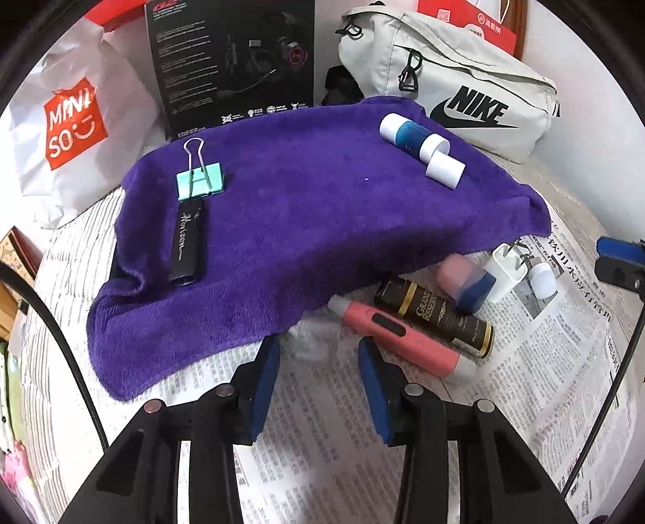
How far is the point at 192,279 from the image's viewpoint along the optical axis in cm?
13.9

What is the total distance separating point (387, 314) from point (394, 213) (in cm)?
9.1

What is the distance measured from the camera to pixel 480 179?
199 millimetres

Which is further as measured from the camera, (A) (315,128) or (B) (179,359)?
(A) (315,128)

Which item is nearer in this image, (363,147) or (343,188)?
(343,188)

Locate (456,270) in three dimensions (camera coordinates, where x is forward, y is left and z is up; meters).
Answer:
(0.132, -0.083, 0.006)

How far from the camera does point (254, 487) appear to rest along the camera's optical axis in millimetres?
85

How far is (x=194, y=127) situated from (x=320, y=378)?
34.2 cm

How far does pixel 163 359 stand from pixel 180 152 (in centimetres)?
20.7

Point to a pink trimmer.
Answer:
(403, 336)

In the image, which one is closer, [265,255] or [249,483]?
[249,483]

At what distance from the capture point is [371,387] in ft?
0.293

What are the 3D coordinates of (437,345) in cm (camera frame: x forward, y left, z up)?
(11.1, -6.0, -3.3)

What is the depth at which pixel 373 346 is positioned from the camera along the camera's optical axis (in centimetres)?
10.4

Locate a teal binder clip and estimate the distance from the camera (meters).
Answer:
[200,184], 0.186 meters

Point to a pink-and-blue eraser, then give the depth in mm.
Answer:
[463,279], 128 mm

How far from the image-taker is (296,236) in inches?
6.47

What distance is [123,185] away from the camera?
17.9 cm

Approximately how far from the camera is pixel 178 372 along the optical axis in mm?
117

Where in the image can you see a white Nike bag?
(463, 76)

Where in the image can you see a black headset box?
(231, 60)

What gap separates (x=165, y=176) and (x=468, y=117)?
1.255 ft

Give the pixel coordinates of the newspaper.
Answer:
(331,407)
